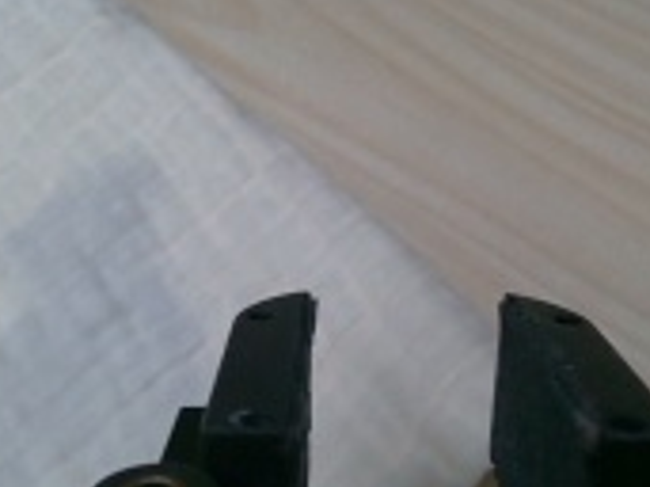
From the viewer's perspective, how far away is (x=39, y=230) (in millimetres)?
182

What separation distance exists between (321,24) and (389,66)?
2.3 cm

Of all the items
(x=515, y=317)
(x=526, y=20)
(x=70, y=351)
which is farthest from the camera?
(x=526, y=20)

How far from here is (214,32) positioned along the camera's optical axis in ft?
0.70

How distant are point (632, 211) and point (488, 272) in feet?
0.11

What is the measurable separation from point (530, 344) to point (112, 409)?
0.09 metres

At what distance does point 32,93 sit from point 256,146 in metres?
0.06

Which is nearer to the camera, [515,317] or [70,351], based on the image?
[515,317]

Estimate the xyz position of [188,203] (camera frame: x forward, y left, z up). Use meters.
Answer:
(0.184, 0.030, 0.009)

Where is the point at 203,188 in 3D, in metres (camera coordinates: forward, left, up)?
(0.186, 0.027, 0.012)

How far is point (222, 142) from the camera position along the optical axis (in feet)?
0.63

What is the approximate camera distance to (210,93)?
0.664 feet

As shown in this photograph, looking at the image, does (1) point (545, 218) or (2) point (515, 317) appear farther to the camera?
(1) point (545, 218)

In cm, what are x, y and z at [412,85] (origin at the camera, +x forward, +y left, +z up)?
(20.0, -2.1, 3.7)

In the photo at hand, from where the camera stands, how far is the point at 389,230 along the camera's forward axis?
0.18m

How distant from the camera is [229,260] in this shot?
17.4 centimetres

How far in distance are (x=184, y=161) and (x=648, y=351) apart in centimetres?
10.7

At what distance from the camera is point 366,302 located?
0.547 feet

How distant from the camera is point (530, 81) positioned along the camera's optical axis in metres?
0.20

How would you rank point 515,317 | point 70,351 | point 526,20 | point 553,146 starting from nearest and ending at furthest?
point 515,317 < point 70,351 < point 553,146 < point 526,20

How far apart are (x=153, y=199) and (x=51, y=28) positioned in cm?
6.7

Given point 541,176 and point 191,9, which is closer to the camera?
point 541,176

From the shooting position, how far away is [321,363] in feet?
0.52
